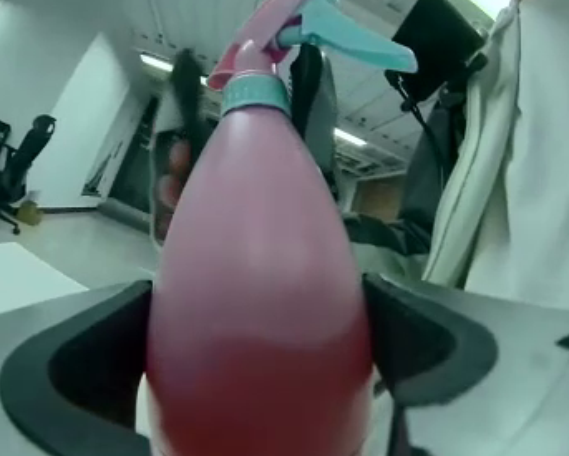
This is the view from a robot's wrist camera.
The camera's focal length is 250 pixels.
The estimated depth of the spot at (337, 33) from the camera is 0.09 meters.
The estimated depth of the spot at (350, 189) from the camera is 4.79 meters.
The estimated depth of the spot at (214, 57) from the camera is 2.04 meters.
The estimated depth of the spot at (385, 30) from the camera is 1.18 meters.
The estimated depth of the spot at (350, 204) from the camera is 4.87 meters.
